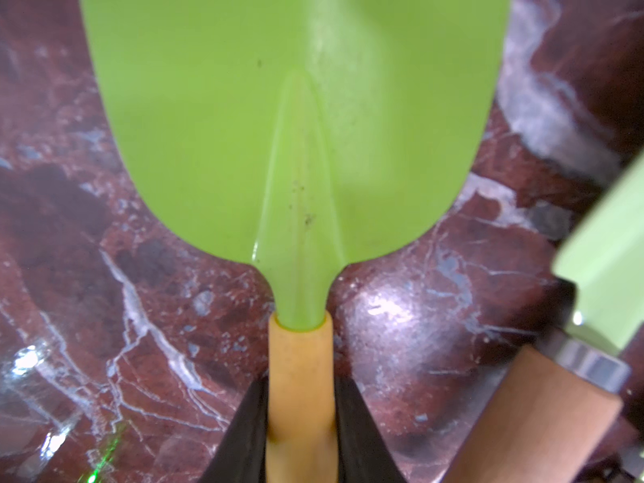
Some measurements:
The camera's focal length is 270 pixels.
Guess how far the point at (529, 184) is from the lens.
roughly 6.8 centimetres
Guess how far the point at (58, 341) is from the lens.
roughly 8.2 centimetres
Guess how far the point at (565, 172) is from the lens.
roughly 6.8 centimetres
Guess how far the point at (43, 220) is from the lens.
roughly 6.5 centimetres
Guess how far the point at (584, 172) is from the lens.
roughly 6.8 centimetres
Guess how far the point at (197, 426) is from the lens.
roughly 10.3 centimetres
